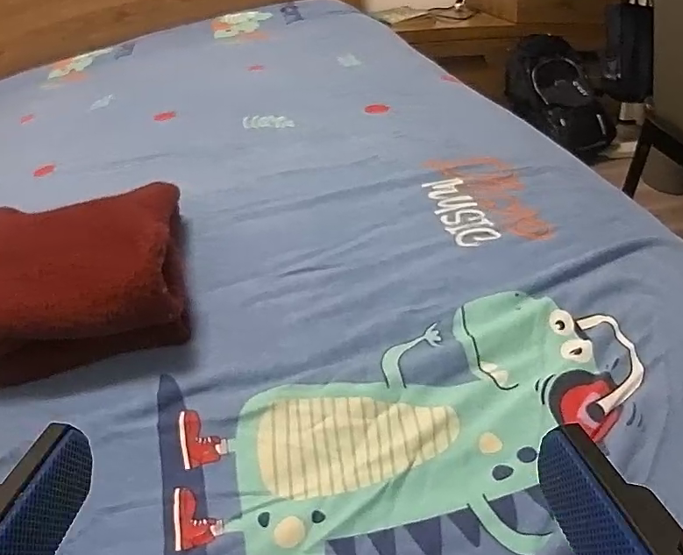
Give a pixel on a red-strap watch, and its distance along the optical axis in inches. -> I can't answer that: there isn't a red-strap watch in the photo.
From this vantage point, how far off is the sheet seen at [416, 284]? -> 19.1 inches.
